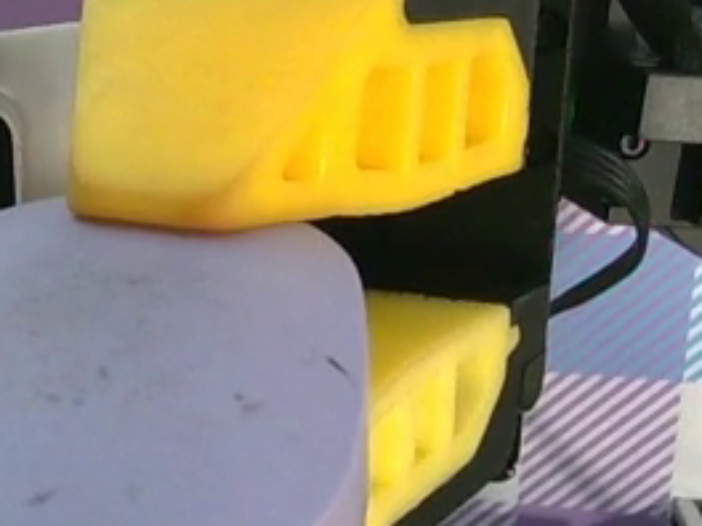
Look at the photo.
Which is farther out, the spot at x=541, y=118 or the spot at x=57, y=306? spot at x=541, y=118
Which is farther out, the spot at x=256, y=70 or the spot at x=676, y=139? spot at x=676, y=139
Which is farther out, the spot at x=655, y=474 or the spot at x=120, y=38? spot at x=655, y=474
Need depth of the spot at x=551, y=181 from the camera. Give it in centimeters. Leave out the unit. 15.4
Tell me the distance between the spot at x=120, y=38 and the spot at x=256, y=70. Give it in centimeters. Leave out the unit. 1.4
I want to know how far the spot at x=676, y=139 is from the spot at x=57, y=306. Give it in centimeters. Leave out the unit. 17.7
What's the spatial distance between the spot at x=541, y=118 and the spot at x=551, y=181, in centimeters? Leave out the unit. 0.9
